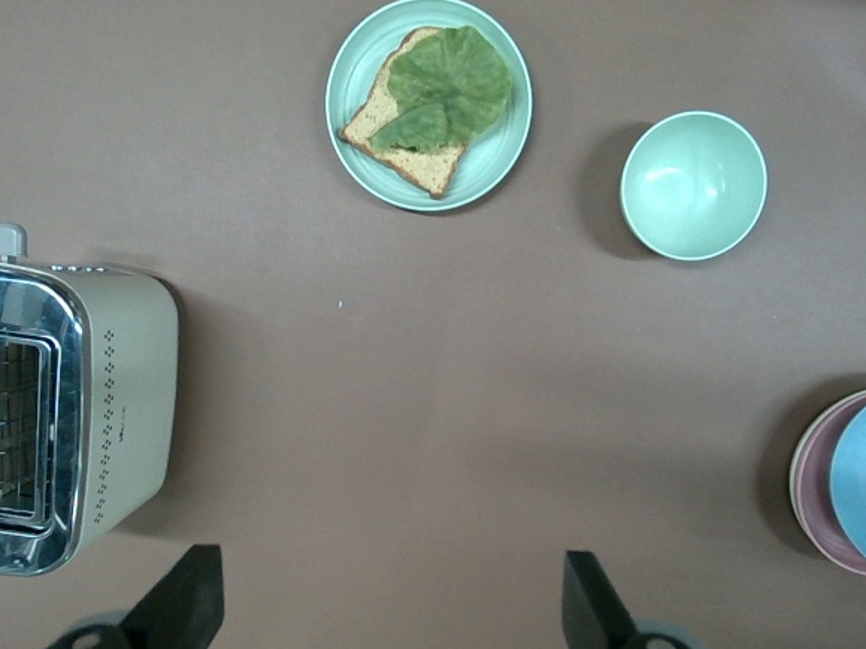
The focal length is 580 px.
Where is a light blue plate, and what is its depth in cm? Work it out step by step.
Location: (377, 36)
Opposite edges: (326, 105), (530, 105)
Span in pixels = 530 - 326 = 204 px
True span ~ 20.0 cm
Distance = focal length * true span / span in pixels = 580 * 20.0 / 204 = 56.9 cm
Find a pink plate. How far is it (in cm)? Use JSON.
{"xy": [811, 502], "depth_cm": 58.8}
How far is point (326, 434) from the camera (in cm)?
62.8
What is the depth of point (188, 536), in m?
0.646
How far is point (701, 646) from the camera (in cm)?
65.1
